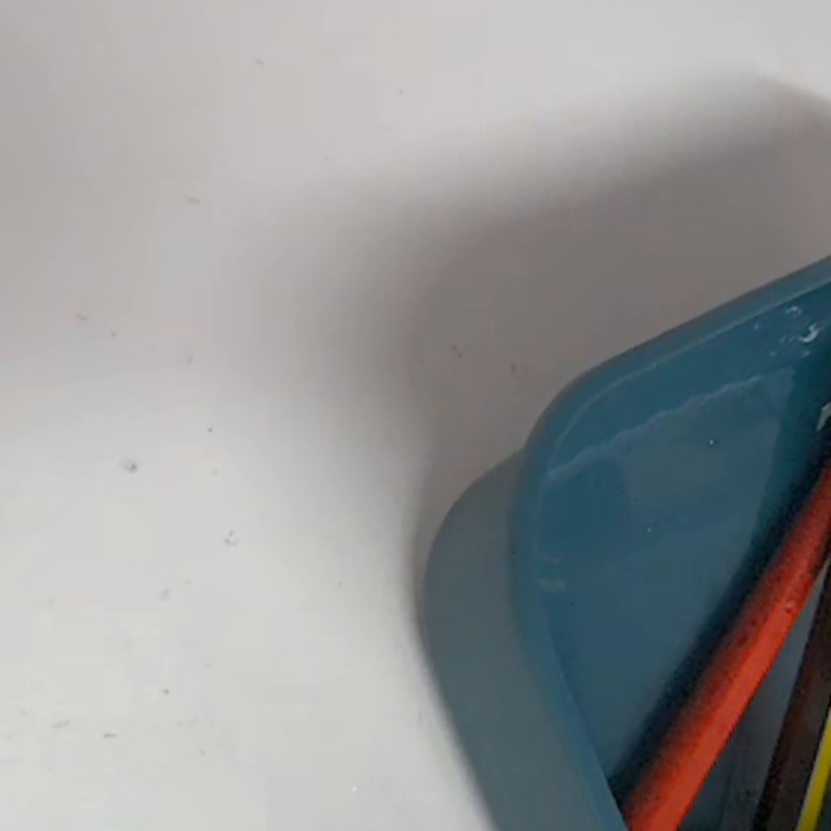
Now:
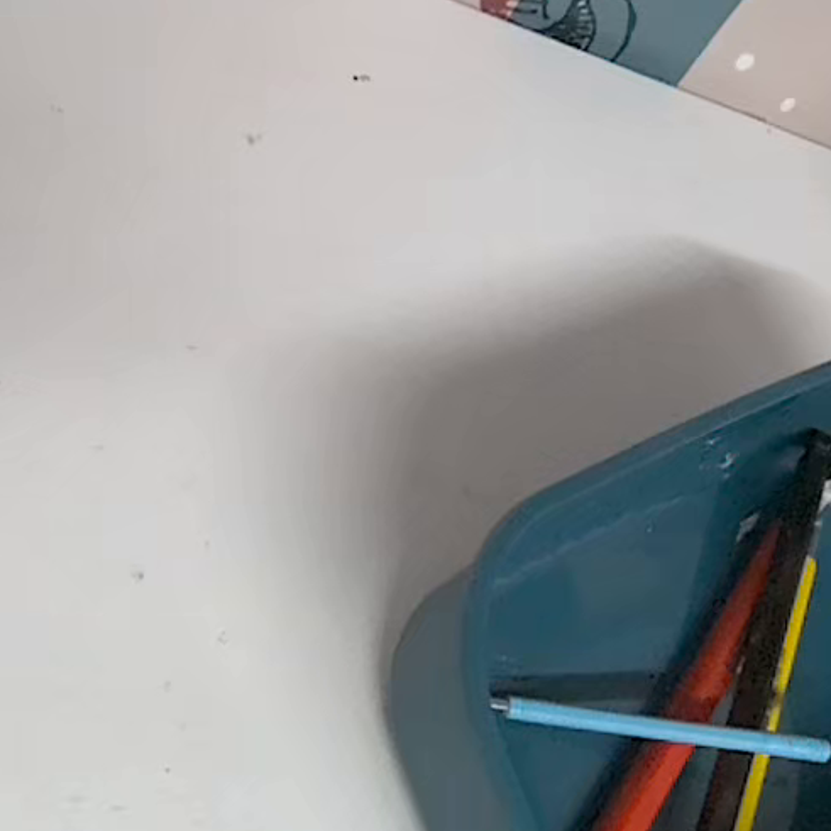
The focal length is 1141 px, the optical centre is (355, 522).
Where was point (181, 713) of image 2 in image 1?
[182, 625]
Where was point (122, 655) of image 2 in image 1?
[112, 560]
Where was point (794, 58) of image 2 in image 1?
out of view
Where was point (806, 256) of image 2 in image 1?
out of view
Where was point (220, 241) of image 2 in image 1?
[223, 74]
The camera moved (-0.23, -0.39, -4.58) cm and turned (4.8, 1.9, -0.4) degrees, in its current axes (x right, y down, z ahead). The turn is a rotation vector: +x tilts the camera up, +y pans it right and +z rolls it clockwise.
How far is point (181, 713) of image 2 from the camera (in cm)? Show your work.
Same point in image 1: (182, 625)
Lens distortion: small, but non-square pixels can throw off triangulation
Depth by eye ≈ 30.7 cm
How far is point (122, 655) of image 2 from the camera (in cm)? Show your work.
Same point in image 1: (112, 560)
Lens distortion: small
Without the rotation = (112, 560) rotated by (-4.8, -1.9, 0.4) degrees = (70, 655)
Disparity in x = 70 − 122 = -52 px
Pixels from centre = 70 − 355 = -285 px
Depth = (focal length × move right − pixels from centre × move ahead) / disparity = (1141 × (-0.23) − (-285) × (-4.58)) / (-52) = (-262.43 − 1305.3) / (-52) = -1567.73 / (-52) = 30.1 cm
